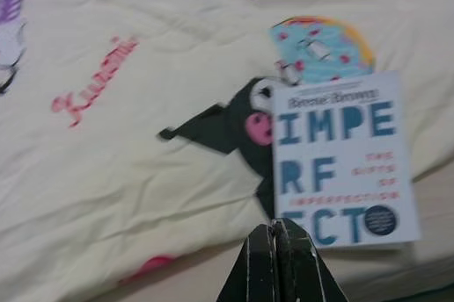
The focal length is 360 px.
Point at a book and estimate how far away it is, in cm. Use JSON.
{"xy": [342, 176], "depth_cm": 39.6}
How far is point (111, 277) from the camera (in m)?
0.347
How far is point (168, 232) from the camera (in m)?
0.367
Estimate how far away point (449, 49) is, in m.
0.465
